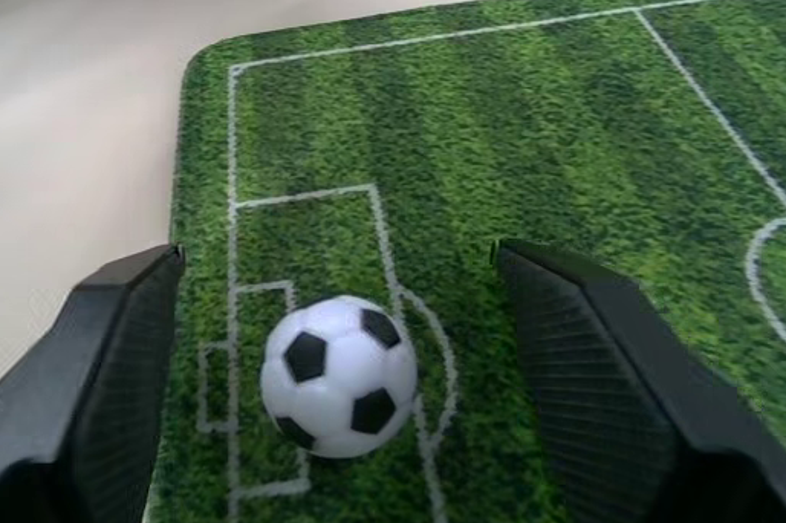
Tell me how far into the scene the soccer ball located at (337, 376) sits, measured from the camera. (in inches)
approx. 3.4 in

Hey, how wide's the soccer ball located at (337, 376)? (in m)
approx. 0.024 m

